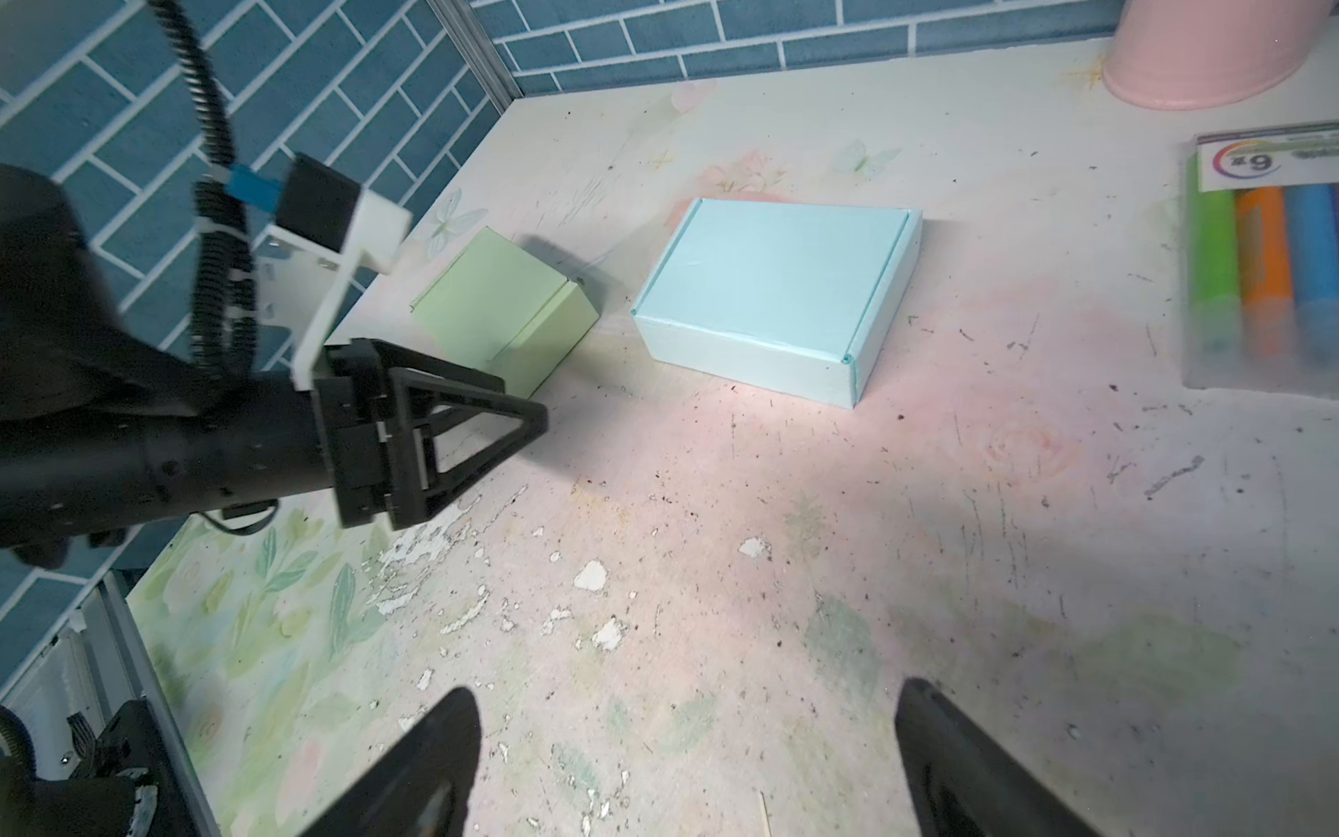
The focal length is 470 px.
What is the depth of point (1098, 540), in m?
0.208
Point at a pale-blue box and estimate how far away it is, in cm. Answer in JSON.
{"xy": [769, 300], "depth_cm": 27.9}
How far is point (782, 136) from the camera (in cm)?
41.1
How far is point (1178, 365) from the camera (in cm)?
22.5
